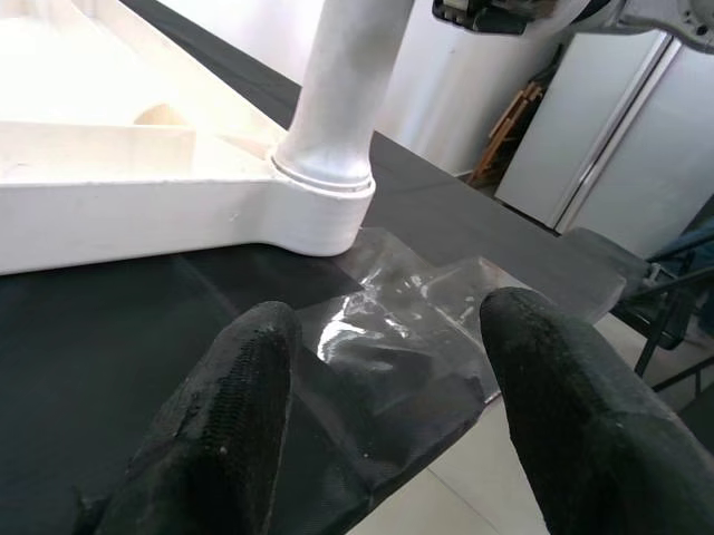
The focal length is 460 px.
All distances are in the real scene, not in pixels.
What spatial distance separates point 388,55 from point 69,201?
135 mm

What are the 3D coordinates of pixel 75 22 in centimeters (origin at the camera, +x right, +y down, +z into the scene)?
(-22.8, -19.6, 36.8)

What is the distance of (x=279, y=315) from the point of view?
0.09 m

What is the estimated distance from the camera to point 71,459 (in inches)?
4.73

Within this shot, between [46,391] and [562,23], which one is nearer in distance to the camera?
[46,391]

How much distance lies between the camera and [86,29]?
35.9 centimetres

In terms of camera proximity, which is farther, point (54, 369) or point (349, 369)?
point (349, 369)

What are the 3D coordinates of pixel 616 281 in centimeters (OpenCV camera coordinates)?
(20.8, 1.2, 36.8)

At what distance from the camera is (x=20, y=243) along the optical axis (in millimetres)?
153

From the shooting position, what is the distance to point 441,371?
19.4 centimetres

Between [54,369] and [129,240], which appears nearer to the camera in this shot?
[54,369]

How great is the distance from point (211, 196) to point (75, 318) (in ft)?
0.23

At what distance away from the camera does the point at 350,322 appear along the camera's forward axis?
0.20 metres

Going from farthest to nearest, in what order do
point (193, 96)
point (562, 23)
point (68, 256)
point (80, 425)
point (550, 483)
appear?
point (193, 96) > point (562, 23) > point (68, 256) > point (80, 425) > point (550, 483)

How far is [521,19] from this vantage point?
21.2 centimetres

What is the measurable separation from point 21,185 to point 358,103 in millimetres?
127

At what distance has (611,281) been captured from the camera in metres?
0.36

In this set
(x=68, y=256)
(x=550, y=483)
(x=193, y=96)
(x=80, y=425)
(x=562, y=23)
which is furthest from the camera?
(x=193, y=96)

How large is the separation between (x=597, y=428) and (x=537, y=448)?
16 mm

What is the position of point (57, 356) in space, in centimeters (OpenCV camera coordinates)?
(-9.4, 2.8, 14.3)

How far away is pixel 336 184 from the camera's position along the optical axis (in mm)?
216

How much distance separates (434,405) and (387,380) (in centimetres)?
2.0

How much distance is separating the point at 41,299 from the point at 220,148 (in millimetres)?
107
